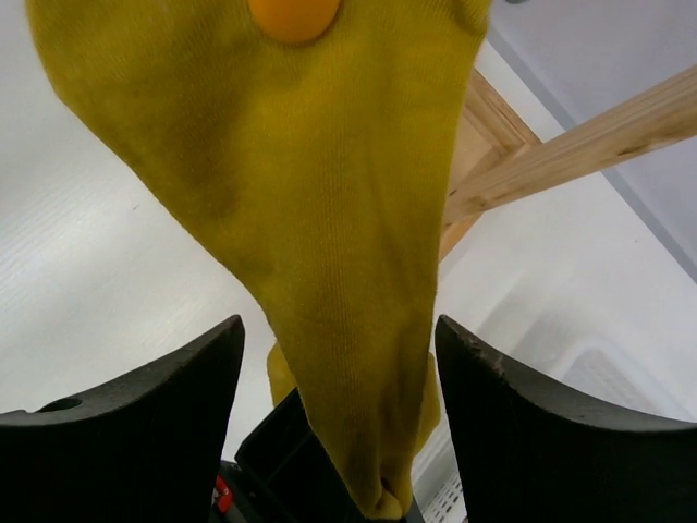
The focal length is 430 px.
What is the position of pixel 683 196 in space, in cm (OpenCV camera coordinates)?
(41.4, -8.5, 52.1)

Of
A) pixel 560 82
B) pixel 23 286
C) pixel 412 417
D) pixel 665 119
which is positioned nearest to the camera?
pixel 412 417

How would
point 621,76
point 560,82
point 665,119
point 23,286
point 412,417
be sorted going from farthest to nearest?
point 560,82, point 621,76, point 23,286, point 665,119, point 412,417

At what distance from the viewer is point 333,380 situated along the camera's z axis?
0.110 meters

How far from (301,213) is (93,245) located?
372 mm

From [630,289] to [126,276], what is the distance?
57.9 centimetres

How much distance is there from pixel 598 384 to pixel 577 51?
0.368 m

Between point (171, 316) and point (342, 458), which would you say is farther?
point (171, 316)

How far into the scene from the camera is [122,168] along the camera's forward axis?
0.400 meters

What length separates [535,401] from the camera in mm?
78

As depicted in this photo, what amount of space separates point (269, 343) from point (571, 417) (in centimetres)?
37.5

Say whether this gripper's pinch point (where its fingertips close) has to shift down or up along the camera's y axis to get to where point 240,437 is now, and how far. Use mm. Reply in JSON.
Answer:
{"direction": "down", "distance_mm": 144}

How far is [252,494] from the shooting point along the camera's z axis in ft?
0.538

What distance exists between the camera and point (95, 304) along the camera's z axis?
0.385 m

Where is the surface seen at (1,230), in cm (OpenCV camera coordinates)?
(-30.6, -3.1, 37.2)

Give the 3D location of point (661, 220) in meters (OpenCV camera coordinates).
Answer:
(0.419, -0.059, 0.565)

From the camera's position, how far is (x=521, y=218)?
50.3cm

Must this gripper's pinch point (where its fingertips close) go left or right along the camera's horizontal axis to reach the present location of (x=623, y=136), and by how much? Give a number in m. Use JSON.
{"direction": "right", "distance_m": 0.149}

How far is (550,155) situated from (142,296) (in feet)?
1.184

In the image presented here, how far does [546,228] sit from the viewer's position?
20.08 inches

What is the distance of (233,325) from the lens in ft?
0.440

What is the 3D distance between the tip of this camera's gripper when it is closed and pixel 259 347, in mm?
286

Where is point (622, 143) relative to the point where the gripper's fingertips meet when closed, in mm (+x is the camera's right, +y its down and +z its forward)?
(149, -85, 75)

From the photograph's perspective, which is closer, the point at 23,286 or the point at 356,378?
the point at 356,378

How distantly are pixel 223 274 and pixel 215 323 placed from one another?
0.156 ft

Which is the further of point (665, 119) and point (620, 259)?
point (620, 259)

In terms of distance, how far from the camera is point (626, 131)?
0.221 metres
